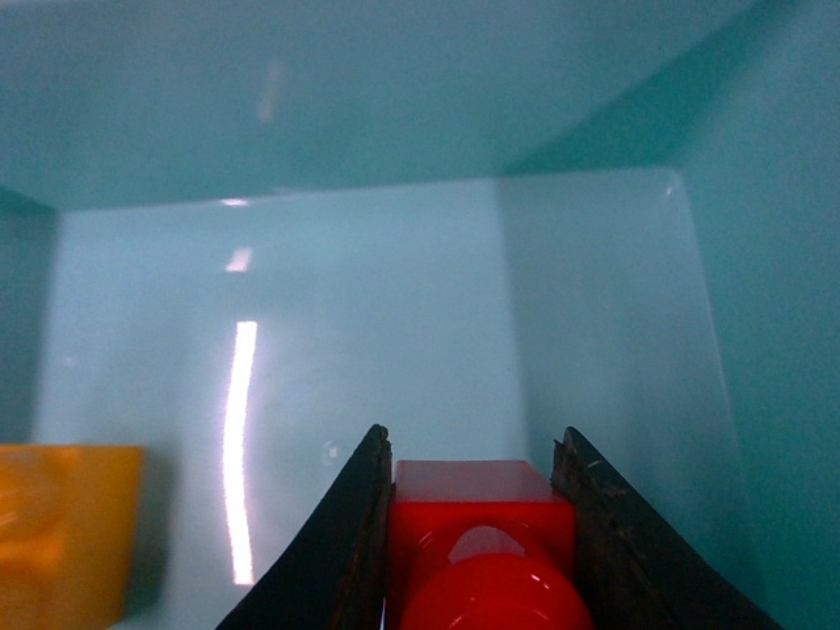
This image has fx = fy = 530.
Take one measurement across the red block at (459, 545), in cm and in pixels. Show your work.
Real size ≈ 2.9 cm
Edge pixels: (389, 545), (574, 545)
Size in the image = 574 - 389 = 185 px
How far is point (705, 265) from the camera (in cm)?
21.9
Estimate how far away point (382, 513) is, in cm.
7.9
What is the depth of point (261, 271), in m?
0.23
